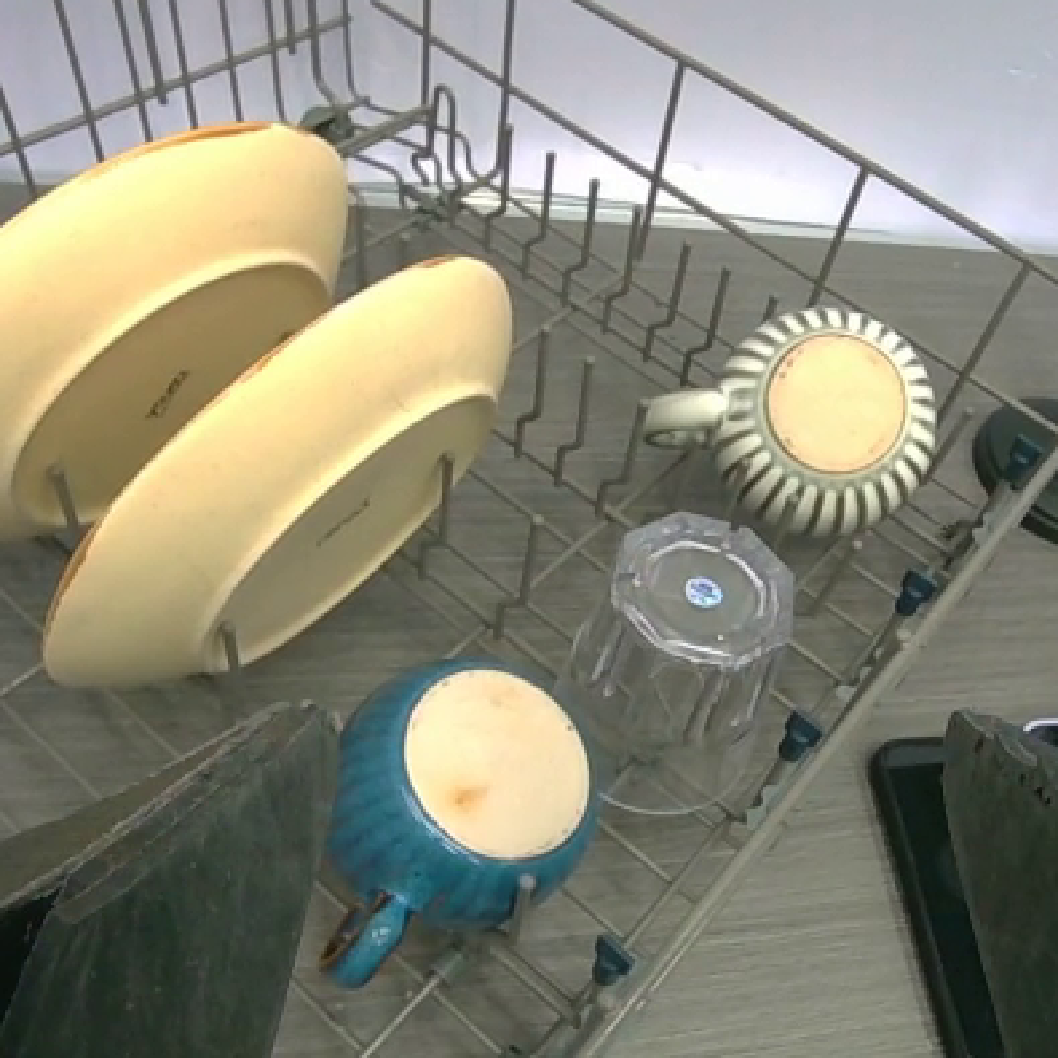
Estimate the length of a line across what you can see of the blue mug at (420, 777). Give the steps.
True size ≈ 7.9 cm
Edge pixels: (381, 686), (485, 927)
Size in the image = √((485 - 381)² + (927 - 686)²) = 262 px
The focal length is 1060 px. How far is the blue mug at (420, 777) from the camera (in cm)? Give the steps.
Distance from the camera = focal length · true size / size in the image = 1060 · 7.9 / 262 = 32.0 cm
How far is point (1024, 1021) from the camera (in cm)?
11.9
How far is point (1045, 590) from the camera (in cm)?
56.9
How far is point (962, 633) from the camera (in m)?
0.540
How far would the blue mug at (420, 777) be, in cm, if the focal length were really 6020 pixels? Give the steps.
Distance from the camera = focal length · true size / size in the image = 6020 · 7.9 / 262 = 181.5 cm
